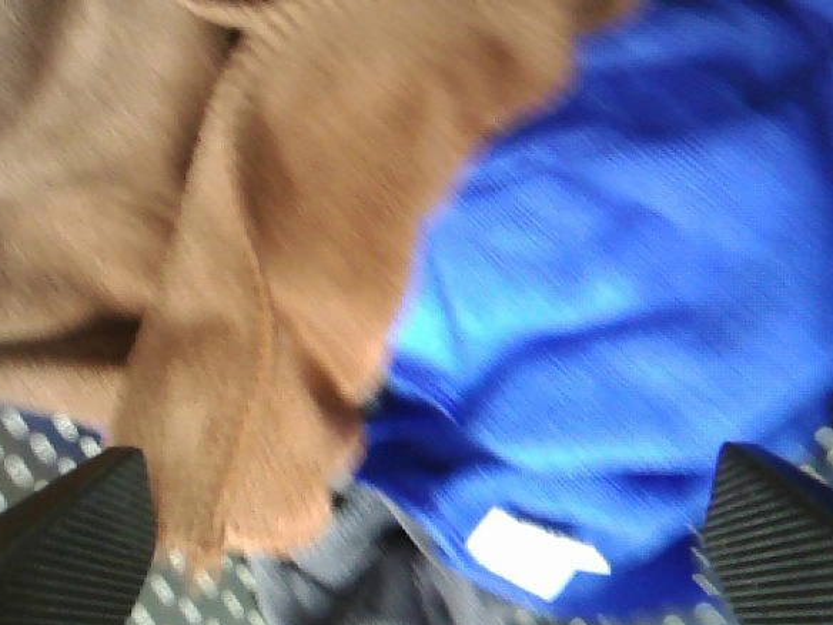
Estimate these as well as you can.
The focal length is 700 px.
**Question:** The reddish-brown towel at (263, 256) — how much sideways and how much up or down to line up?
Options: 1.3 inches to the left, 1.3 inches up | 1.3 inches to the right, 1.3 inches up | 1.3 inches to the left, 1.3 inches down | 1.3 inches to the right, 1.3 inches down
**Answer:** 1.3 inches to the left, 1.3 inches up

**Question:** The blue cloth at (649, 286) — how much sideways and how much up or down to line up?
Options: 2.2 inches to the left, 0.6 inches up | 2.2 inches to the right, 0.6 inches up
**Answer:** 2.2 inches to the right, 0.6 inches up

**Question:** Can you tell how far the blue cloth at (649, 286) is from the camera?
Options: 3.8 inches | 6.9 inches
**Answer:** 6.9 inches

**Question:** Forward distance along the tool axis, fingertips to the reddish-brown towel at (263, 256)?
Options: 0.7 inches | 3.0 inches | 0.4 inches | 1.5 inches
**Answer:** 1.5 inches

